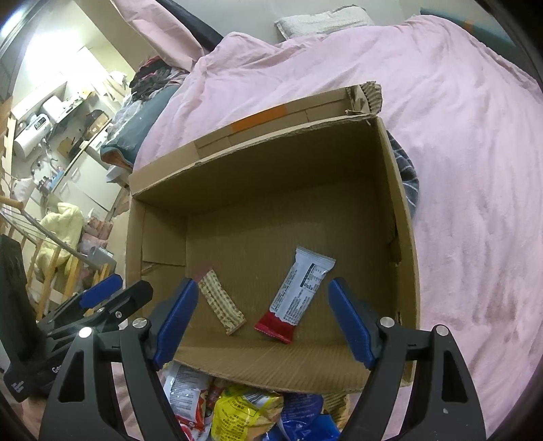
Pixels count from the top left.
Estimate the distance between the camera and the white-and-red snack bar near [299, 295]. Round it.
0.20 m.
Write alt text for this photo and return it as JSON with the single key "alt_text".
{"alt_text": "A black gripper with blue pads in front of an open cardboard box containing two wrapped snack bars, on a bed with a pink sheet."}
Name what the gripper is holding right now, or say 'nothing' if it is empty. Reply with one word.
Nothing
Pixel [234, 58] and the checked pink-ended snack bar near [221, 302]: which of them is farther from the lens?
Pixel [234, 58].
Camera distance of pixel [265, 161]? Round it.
0.18 m.
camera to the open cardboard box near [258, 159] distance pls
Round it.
0.18 m.
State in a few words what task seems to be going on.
Sorting or packing snacks
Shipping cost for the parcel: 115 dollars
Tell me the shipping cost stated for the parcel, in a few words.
115 dollars
